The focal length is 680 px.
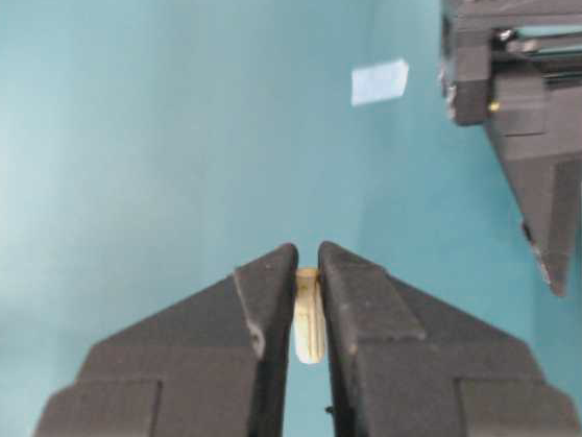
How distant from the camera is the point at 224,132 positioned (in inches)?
13.57

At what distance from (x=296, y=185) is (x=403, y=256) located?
0.062 meters

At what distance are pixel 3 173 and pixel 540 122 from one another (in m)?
0.268

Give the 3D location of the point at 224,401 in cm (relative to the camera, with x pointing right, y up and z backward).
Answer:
(-0.7, -2.0, -7.3)

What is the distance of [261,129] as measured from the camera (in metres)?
0.341

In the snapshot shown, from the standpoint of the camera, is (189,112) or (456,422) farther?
(189,112)

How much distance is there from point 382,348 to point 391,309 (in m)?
0.015

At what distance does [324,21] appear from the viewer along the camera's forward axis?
353 millimetres

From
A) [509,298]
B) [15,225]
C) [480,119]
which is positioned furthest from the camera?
[15,225]

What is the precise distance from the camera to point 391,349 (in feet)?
0.273

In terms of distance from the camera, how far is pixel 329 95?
0.340m

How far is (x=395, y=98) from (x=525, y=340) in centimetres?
13.0

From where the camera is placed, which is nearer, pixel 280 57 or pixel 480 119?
pixel 480 119

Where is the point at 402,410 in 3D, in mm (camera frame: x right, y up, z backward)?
(12, -21, -73)

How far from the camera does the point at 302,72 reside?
0.347 metres

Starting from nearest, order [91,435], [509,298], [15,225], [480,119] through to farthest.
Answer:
[91,435]
[480,119]
[509,298]
[15,225]

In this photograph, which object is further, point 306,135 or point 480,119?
point 306,135

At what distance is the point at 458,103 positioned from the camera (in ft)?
0.746

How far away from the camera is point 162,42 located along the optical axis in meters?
0.366

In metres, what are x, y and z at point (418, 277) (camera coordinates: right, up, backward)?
(0.058, -0.027, -0.305)

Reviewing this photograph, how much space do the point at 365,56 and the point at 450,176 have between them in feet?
0.252

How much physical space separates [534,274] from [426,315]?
0.717ft

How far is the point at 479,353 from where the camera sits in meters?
0.082
